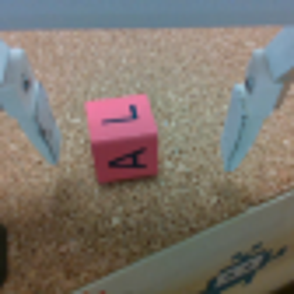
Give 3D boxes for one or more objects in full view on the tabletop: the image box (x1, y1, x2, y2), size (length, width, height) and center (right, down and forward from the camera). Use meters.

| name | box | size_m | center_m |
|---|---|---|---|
| pink letter cube | [84, 94, 158, 182] | [0.035, 0.035, 0.034] | [-0.014, -0.004, 0.208] |

